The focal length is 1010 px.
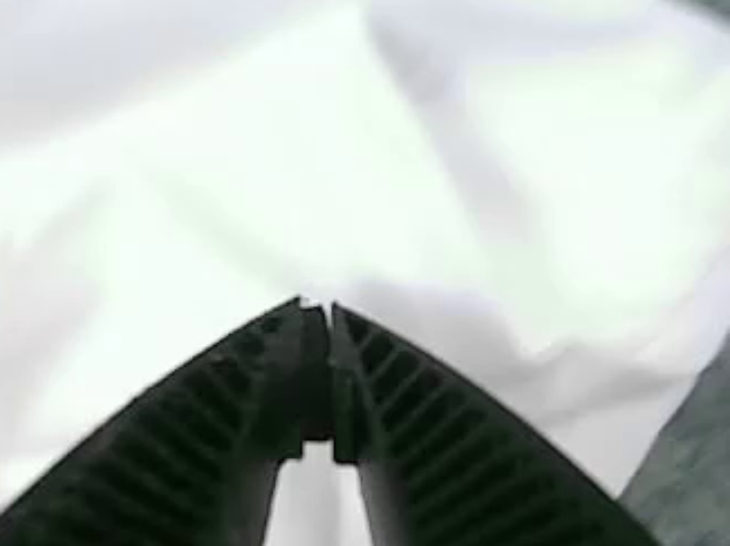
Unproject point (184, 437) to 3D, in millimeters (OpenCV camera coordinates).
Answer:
(-19, 17, 107)

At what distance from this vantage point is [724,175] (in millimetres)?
198

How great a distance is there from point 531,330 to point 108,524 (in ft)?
0.391

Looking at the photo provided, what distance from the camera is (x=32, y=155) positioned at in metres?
0.175

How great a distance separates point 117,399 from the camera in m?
0.189

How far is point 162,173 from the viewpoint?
0.180 m

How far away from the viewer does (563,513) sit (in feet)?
0.317

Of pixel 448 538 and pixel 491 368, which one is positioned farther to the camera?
pixel 491 368

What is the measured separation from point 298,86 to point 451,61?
0.028 metres

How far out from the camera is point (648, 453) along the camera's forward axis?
21.2cm

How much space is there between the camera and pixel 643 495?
21.4 cm

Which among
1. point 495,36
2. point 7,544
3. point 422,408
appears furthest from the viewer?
point 495,36

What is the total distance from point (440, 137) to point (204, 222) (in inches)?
1.80

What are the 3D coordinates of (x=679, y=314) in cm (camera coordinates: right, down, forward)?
(6.3, 0.8, 20.4)

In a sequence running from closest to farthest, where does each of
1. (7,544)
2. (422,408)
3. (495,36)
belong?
(7,544)
(422,408)
(495,36)

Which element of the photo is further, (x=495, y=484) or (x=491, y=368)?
(x=491, y=368)

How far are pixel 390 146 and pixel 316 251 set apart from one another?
0.024 meters

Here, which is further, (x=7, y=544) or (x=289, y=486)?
(x=289, y=486)

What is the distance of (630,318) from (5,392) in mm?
119

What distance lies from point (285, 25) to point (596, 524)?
11.1cm

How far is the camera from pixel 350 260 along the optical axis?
0.189 metres

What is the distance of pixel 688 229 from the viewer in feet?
0.655

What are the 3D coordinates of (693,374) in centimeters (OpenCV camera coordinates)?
(6.7, 2.1, 20.9)
